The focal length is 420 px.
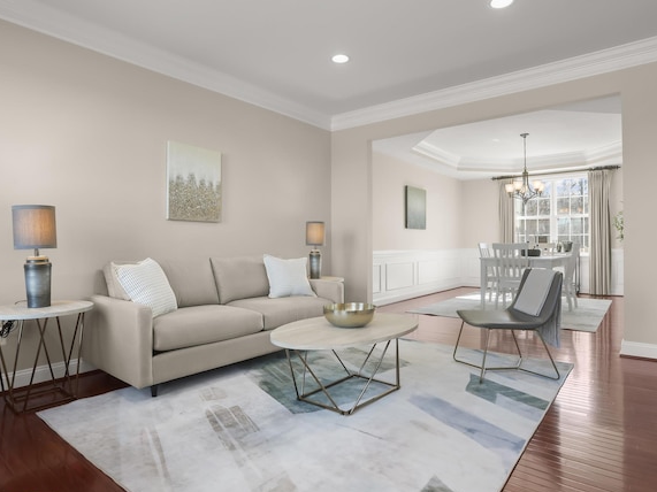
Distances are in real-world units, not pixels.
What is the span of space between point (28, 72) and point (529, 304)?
13.9ft

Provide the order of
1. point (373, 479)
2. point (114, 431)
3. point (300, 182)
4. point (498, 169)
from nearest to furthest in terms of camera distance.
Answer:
point (373, 479)
point (114, 431)
point (300, 182)
point (498, 169)

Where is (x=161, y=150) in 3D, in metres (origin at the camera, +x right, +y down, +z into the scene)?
(-1.53, -0.88, 3.85)

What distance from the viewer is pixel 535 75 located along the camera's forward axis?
161 inches

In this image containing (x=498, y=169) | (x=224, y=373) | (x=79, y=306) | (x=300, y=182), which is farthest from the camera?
(x=498, y=169)

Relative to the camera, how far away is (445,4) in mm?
3001

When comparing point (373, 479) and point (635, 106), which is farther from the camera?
point (635, 106)

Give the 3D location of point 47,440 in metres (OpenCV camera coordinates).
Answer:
(-1.47, 1.03, 2.21)

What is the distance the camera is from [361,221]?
547 cm

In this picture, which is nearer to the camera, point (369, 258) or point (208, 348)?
point (208, 348)

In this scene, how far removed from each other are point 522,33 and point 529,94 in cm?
92

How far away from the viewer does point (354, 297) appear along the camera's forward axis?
5.56 meters

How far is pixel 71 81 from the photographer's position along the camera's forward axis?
3287mm

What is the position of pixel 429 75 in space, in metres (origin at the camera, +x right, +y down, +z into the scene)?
(1.04, -1.75, 4.26)

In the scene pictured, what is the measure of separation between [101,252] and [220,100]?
197 centimetres

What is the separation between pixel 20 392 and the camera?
2.94m

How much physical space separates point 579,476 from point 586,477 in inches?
1.1

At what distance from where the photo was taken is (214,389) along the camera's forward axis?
295cm

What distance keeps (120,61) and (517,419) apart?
4.03 m

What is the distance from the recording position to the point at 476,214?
945 centimetres

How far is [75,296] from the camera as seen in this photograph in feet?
10.8

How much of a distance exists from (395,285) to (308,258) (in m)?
2.57

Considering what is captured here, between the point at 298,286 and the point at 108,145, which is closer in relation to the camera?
the point at 108,145
